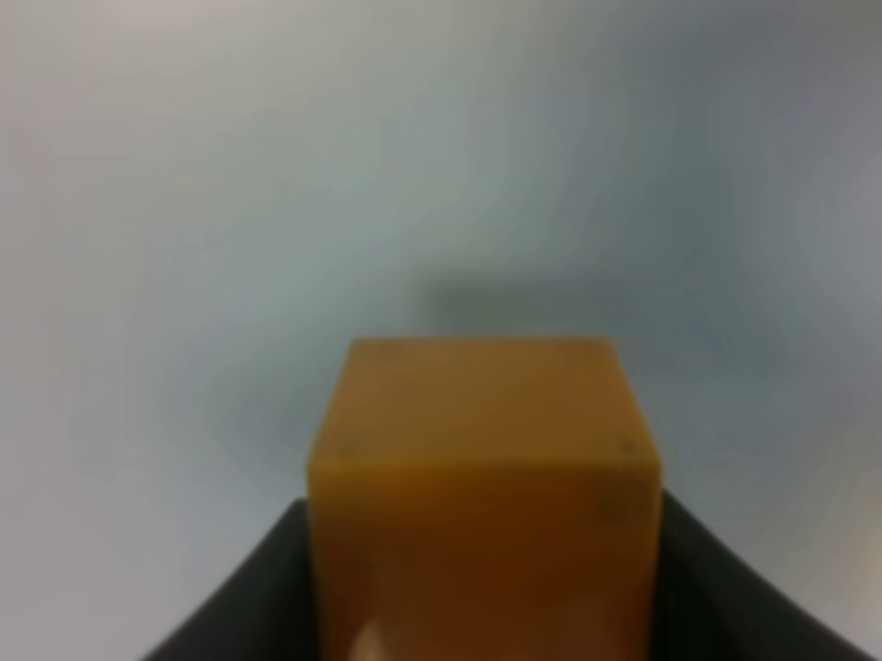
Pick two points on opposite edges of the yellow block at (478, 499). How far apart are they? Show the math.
Physical span: about 4.3 cm
Opposite edges: (309, 499), (660, 499)
Apparent span = 660 - 309 = 351 px
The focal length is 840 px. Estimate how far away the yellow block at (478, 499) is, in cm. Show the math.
Distance = focal length * physical span / apparent span = 840 * 4.3 / 351 = 10.3 cm
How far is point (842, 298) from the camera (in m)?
0.174
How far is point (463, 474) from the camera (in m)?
0.100
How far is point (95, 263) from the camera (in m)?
0.160
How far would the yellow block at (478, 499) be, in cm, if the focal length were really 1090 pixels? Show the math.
Distance = focal length * physical span / apparent span = 1090 * 4.3 / 351 = 13.4 cm
